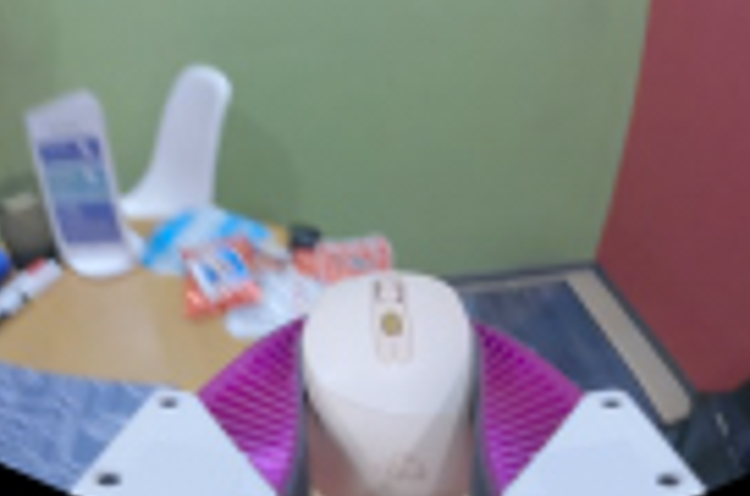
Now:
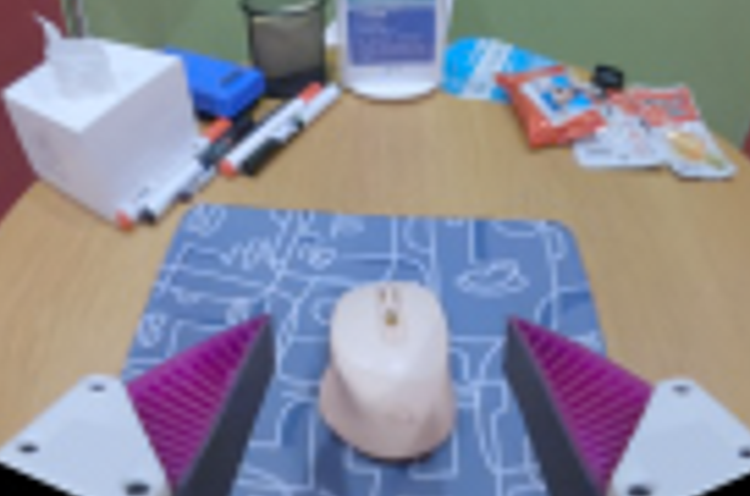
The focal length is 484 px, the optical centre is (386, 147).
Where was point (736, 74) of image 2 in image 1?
[573, 174]
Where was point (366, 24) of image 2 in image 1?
[66, 214]
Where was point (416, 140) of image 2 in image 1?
[102, 312]
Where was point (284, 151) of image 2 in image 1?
[14, 319]
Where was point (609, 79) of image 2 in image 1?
[304, 240]
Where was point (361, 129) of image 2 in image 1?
[67, 302]
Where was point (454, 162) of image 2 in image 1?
[122, 333]
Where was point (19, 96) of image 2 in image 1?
out of view
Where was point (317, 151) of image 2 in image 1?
[33, 319]
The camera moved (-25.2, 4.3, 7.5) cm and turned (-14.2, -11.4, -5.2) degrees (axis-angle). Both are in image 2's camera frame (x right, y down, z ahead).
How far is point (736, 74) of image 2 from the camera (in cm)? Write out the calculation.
In image 1: (573, 174)
Lens distortion: too large to triangulate
Estimated depth ≈ 130.0 cm
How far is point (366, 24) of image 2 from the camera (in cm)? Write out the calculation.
In image 1: (66, 214)
Lens distortion: too large to triangulate
Estimated depth ≈ 46.0 cm
